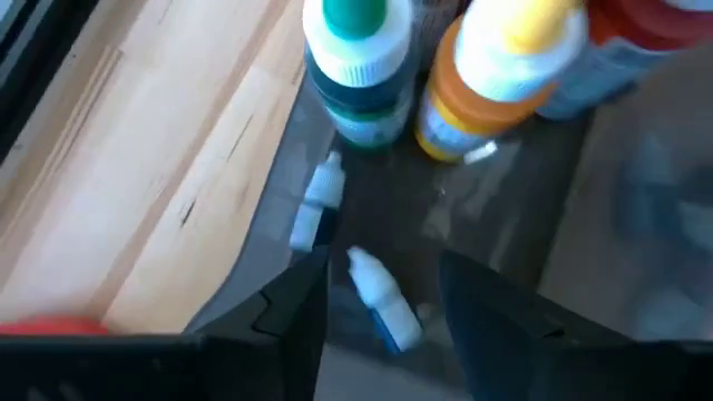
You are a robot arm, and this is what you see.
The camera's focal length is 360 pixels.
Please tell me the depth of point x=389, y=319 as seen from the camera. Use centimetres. 15.8 cm
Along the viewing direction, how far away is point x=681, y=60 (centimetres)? 17.4 cm
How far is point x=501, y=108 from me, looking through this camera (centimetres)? 9.8 cm
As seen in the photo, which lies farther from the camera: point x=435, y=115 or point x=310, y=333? point x=435, y=115
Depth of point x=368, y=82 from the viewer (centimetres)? 9.5 cm
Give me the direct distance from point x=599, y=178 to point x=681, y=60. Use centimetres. 7.0 cm
